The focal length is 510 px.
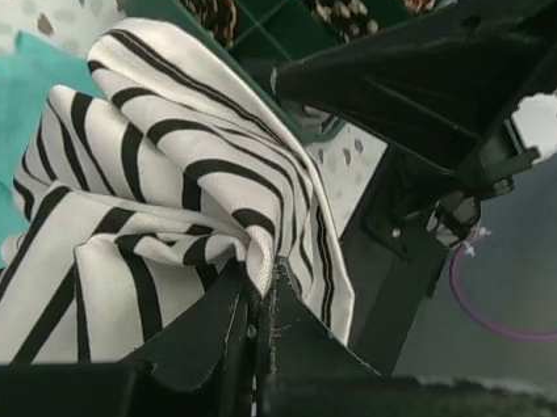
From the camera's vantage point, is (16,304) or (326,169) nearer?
(16,304)

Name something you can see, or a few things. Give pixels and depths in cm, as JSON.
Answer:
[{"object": "cloth", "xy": [163, 214], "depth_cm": 14.8}]

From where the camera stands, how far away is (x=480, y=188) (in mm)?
473

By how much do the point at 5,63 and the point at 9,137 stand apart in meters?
0.052

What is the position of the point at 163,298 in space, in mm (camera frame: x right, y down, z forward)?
(-32, 25, 144)

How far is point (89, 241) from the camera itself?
145 mm

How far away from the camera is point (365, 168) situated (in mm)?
565

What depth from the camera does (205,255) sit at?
0.137 m

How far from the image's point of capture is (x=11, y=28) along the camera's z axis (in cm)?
42.0

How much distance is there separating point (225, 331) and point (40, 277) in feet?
0.291

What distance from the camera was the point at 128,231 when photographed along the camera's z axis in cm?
14.8

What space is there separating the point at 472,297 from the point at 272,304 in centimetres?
54.0

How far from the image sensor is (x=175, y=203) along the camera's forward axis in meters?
0.151

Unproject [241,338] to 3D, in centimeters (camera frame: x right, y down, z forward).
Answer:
(-0.6, 2.2, 8.8)

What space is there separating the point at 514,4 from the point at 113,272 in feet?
0.441

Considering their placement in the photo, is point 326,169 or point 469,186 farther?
point 326,169

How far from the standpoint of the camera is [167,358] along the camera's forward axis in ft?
0.250

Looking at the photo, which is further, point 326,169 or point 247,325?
point 326,169
